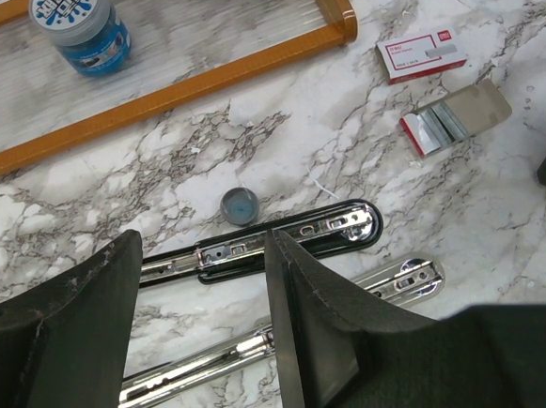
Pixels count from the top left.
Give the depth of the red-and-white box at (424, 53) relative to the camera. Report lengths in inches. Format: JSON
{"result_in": 14.2}
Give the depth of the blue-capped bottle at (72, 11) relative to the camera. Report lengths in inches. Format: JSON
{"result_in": 13.0}
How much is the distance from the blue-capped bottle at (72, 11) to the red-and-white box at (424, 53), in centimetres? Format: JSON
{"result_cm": 30.4}
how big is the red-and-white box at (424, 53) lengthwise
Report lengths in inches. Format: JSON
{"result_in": 2.7}
